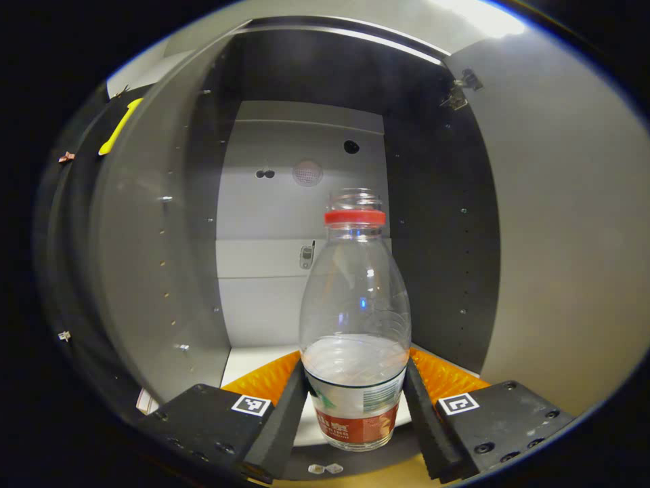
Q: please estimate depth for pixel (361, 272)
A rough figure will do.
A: Estimated at 10 cm.
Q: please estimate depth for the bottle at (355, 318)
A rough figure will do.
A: Estimated at 9 cm.
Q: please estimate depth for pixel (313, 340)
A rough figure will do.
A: Estimated at 10 cm.
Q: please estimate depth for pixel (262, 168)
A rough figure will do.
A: Estimated at 39 cm.
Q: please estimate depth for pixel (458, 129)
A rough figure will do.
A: Estimated at 23 cm.
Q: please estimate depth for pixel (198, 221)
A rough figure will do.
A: Estimated at 27 cm.
